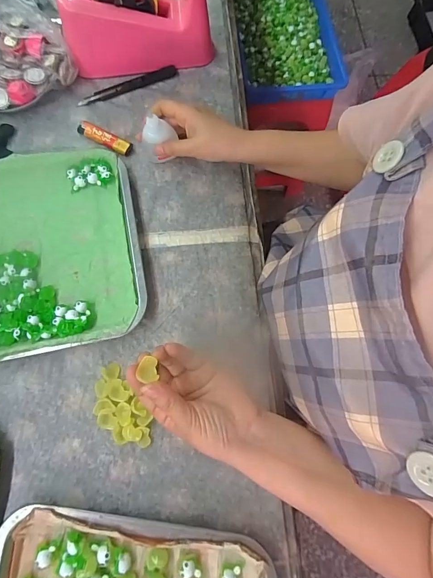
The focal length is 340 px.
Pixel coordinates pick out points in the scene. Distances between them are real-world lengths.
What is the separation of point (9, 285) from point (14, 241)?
6.1 centimetres

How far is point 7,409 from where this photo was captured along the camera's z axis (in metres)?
0.37

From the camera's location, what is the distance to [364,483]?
0.28 metres

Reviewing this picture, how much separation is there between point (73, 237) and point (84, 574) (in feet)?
1.11

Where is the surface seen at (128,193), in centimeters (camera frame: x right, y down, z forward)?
(-11.1, -12.1, 40.9)

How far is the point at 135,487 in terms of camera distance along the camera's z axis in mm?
373

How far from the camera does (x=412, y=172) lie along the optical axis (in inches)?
9.17

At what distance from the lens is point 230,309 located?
1.345ft

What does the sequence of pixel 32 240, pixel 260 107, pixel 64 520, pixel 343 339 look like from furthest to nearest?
pixel 260 107
pixel 32 240
pixel 64 520
pixel 343 339

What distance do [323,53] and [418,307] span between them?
827 millimetres

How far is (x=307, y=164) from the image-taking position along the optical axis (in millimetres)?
409

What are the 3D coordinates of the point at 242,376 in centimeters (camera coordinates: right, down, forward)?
(2.6, 9.1, 39.5)

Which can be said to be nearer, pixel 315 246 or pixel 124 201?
pixel 315 246

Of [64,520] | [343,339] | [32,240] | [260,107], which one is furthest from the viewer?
[260,107]

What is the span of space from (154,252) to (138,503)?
265mm

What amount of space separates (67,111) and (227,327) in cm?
37.1

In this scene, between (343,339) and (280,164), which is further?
(280,164)

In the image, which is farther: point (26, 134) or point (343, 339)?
point (26, 134)

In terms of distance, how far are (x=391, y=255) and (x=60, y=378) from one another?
1.139 feet

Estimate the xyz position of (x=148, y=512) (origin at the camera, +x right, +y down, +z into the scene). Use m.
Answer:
(-0.071, 0.219, 0.371)

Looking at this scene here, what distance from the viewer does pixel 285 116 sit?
2.785 ft

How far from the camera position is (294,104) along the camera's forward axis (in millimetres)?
820

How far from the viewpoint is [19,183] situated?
1.333ft
